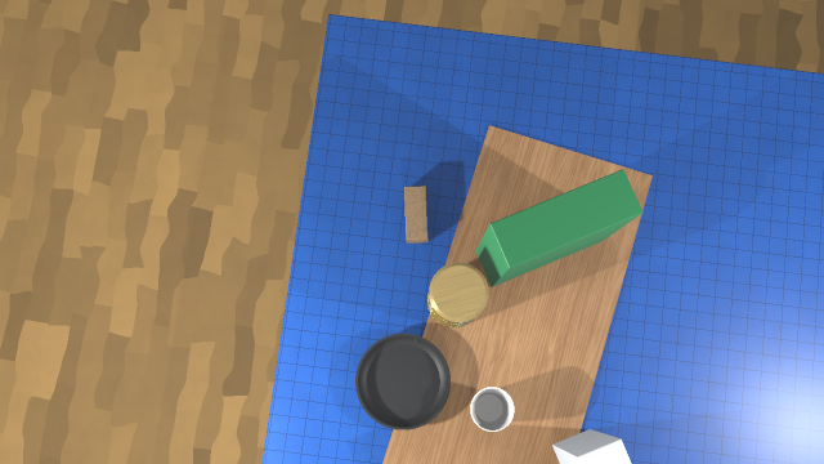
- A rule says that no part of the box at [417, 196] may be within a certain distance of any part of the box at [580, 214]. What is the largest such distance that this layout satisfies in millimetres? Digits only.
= 61
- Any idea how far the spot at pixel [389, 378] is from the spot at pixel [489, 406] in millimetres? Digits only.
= 126
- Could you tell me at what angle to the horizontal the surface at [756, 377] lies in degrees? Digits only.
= 0
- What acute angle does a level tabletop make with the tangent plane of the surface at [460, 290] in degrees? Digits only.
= 0
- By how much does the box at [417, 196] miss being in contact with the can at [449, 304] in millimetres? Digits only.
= 47
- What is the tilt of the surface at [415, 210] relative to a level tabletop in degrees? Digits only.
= 0
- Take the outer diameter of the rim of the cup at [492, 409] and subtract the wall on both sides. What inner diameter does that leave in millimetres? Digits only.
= 48
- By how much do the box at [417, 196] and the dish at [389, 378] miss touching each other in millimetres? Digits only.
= 113
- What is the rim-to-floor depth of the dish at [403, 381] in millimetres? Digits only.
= 15
